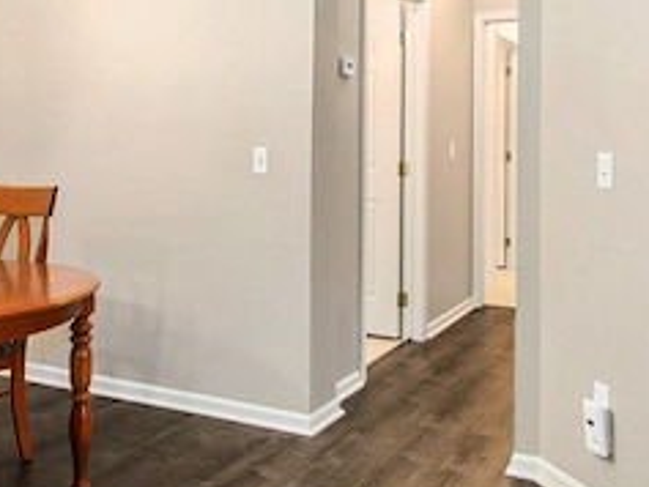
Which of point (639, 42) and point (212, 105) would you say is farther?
point (212, 105)

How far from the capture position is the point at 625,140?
2272 millimetres

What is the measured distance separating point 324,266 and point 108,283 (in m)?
1.12

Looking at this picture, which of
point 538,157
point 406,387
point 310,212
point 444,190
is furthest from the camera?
point 444,190

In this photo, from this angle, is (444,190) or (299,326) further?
(444,190)

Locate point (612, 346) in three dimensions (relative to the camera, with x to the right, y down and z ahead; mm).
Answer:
(909, 309, 2416)

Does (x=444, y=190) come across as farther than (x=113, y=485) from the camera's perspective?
Yes

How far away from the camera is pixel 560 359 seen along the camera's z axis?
2669mm

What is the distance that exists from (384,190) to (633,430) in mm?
2423

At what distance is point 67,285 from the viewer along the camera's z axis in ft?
8.24

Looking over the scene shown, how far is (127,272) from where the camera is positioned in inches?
145

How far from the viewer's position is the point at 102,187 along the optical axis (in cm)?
371

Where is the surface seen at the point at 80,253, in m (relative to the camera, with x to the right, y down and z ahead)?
(-1.18, 0.02, 3.80)

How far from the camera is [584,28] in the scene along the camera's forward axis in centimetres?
240

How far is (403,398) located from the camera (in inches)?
145

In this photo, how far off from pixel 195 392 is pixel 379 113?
1.94m

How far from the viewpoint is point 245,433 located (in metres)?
3.31

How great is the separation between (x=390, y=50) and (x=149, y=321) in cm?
205

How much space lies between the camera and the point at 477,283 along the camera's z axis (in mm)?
5517

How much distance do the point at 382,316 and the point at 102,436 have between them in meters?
1.95

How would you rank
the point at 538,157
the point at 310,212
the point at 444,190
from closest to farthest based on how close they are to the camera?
the point at 538,157, the point at 310,212, the point at 444,190

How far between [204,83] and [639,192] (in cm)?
195

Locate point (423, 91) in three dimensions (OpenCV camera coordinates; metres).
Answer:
(0.59, -0.92, 4.41)
